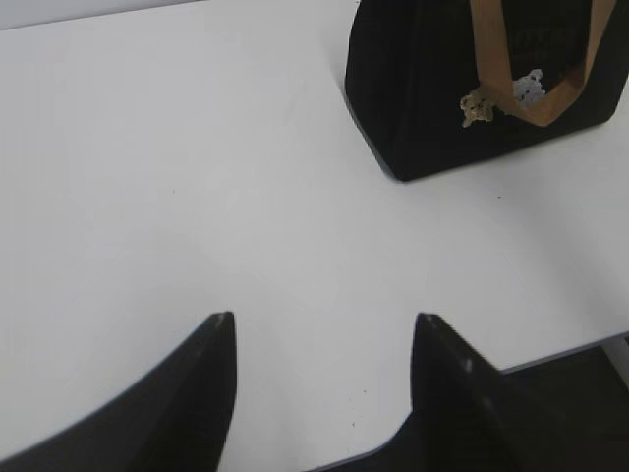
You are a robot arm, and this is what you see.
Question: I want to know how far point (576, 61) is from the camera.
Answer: Roughly 0.367 metres.

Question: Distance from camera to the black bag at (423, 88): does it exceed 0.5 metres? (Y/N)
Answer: N.

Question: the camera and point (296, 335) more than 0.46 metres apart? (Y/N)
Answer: N.

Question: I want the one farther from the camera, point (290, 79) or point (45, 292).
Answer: Point (290, 79).

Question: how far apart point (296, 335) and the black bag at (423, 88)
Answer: Roughly 0.203 metres.

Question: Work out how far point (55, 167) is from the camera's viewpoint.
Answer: Roughly 0.421 metres.

